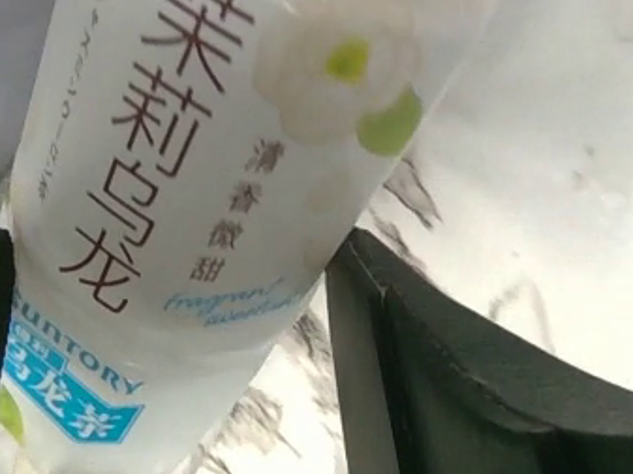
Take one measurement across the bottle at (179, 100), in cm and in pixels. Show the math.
Physical size ~ 5.6 cm
Opposite edges: (39, 64), (399, 157)
Size in pixels = sqrt((399 - 39)**2 + (157 - 64)**2) = 372 px
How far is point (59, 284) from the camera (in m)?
0.131
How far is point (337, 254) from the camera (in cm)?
13.4
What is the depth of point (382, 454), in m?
0.103
